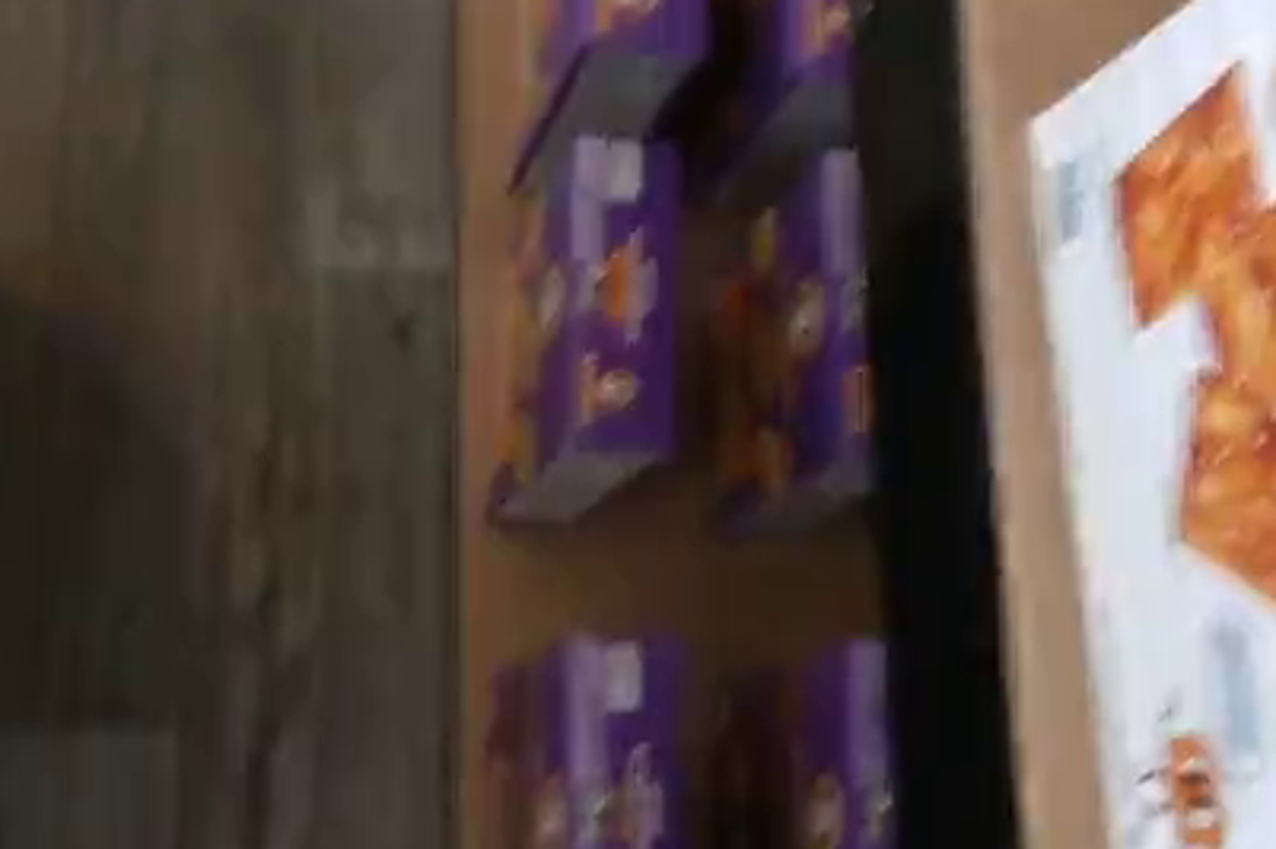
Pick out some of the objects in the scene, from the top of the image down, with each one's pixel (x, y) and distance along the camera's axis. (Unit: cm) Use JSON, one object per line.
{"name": "purple snack box", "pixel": [596, 325], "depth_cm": 81.9}
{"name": "purple snack box", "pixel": [793, 370], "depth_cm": 89.0}

